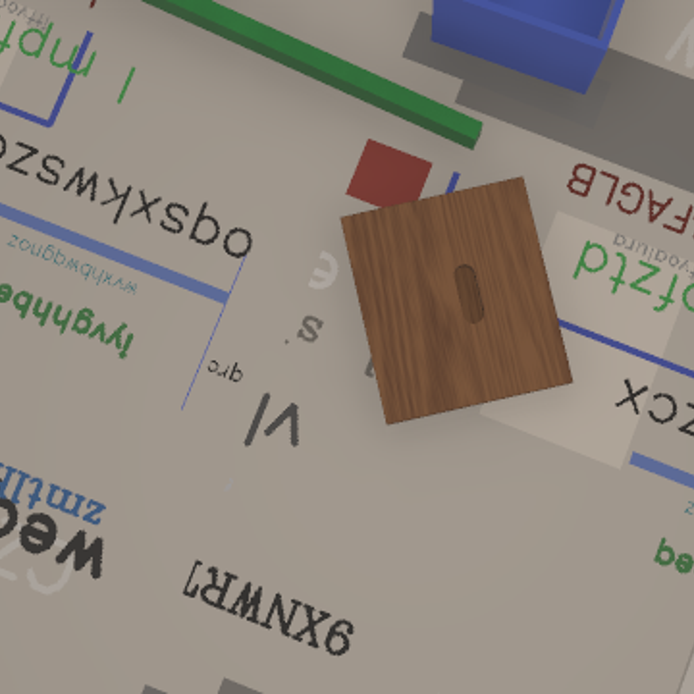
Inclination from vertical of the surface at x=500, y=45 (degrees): 0°
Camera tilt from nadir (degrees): 7°
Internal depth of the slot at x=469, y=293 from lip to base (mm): 7 mm
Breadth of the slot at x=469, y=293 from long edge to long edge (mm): 10 mm
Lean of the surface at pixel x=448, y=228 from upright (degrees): 90°
